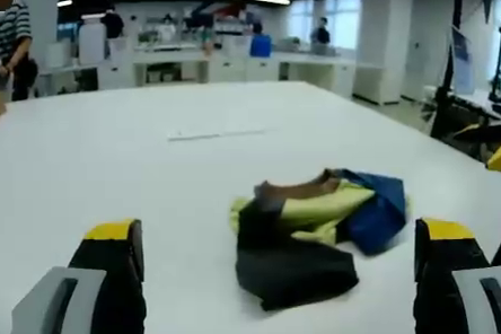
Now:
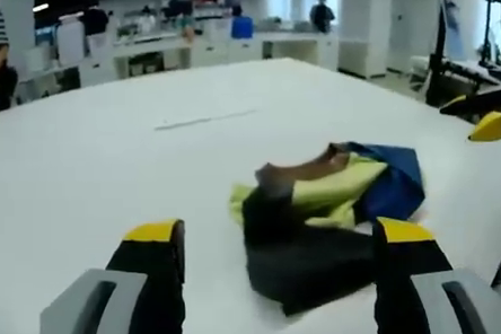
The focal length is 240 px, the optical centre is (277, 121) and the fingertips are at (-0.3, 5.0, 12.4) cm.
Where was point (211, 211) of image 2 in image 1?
[209, 218]
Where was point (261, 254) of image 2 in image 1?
[251, 260]
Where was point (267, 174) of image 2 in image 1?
[264, 190]
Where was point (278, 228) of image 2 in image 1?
[268, 238]
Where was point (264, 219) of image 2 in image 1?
[256, 229]
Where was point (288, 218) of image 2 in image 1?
[277, 230]
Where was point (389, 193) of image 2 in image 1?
[372, 217]
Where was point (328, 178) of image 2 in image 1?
[317, 199]
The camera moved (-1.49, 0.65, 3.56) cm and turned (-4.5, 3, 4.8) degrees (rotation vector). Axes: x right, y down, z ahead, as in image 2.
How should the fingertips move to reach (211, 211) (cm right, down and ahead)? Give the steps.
Match in image 1: (209, 218)
Lens distortion: too large to triangulate
Depth ≈ 27.0 cm
Right of the camera ≈ -8.0 cm
Down from the camera ≈ 11.0 cm
From the fingertips = (right, down, depth) − fingertips = (-8.0, 11.0, 27.0) − (-0.3, 5.0, 12.4) = (-7.7, 6.0, 14.6) cm
If I closed now, would that point be between the fingertips? no
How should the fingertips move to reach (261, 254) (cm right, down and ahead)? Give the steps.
Match in image 1: (251, 260)
Lens distortion: too large to triangulate
Depth ≈ 18.9 cm
Right of the camera ≈ -1.4 cm
Down from the camera ≈ 11.8 cm
From the fingertips = (right, down, depth) − fingertips = (-1.4, 11.8, 18.9) − (-0.3, 5.0, 12.4) = (-1.1, 6.8, 6.5) cm
If I closed now, would that point be between the fingertips? no
